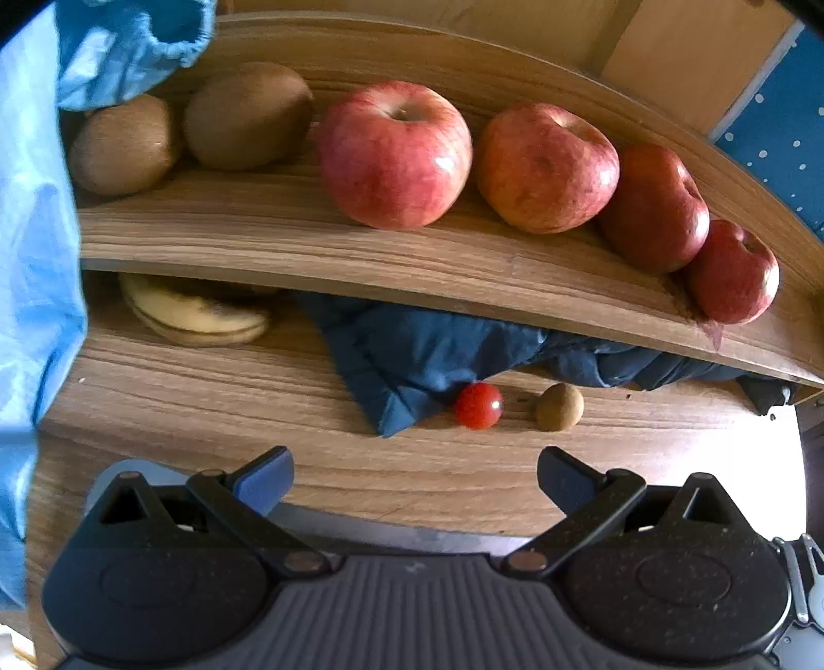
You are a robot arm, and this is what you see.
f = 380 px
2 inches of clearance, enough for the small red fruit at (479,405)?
yep
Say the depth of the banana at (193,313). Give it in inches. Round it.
roughly 7 inches
